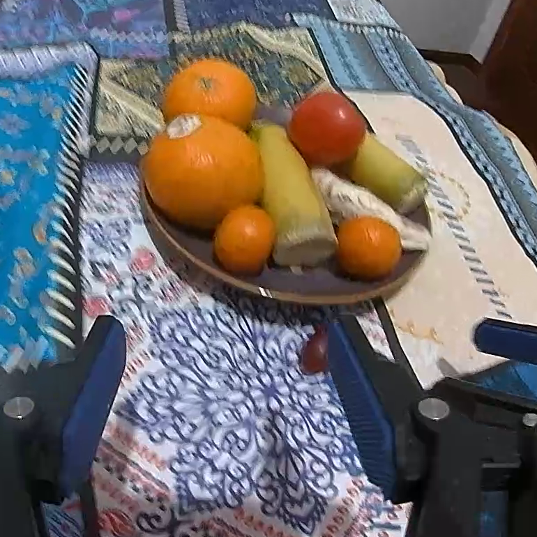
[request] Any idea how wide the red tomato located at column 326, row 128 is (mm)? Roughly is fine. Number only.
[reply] 46
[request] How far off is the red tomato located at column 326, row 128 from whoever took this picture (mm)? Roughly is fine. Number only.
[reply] 256
